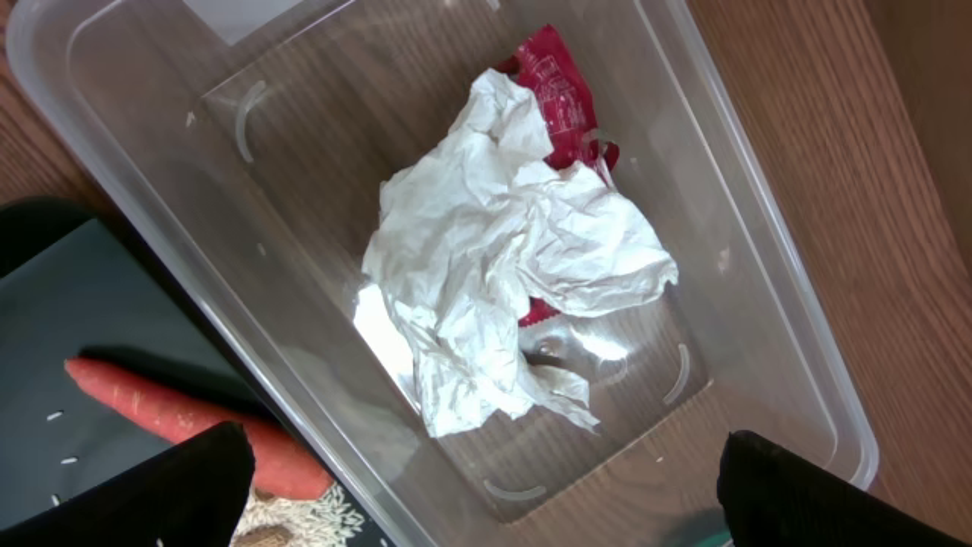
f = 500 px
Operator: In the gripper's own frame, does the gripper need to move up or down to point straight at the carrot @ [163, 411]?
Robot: Down
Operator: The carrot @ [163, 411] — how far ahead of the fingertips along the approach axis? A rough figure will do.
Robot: 11 centimeters
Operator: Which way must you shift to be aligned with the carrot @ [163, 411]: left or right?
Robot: Left
